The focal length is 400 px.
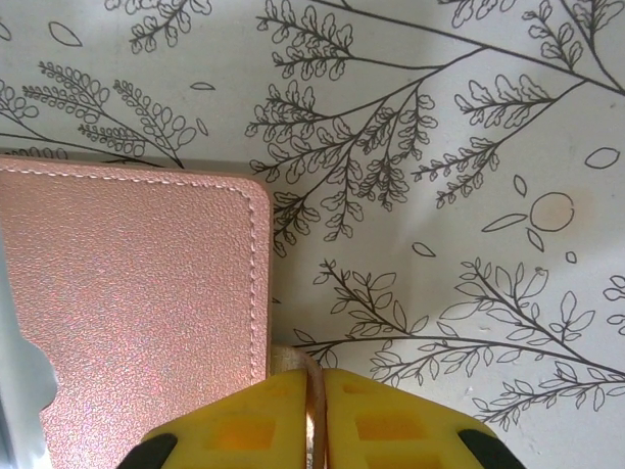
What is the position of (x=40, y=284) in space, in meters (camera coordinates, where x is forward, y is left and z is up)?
(0.088, 0.061, -0.011)

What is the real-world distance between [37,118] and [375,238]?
7.8 centimetres

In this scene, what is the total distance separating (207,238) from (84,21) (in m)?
0.050

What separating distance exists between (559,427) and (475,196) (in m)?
0.067

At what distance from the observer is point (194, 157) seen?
0.086 meters

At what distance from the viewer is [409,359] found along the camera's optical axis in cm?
9.8

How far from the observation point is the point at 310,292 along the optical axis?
0.309 feet

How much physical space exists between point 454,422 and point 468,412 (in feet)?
0.144

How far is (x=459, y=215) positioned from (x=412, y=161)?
16 millimetres

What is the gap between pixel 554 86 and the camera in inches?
3.02

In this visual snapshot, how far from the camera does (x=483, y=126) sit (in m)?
0.080

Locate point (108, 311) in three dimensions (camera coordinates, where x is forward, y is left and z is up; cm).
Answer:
(9.0, 4.6, -1.7)

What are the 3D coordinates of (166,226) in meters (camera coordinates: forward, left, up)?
(0.083, 0.030, 0.002)

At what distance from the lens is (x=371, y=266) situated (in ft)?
0.299

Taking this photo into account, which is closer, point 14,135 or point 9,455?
point 14,135

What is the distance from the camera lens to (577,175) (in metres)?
0.082

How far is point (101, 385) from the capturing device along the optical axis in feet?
0.317

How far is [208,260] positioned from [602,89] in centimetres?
8.5

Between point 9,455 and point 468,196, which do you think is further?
point 9,455

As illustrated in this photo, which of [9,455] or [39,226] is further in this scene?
[9,455]

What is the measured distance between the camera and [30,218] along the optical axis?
8.4 cm
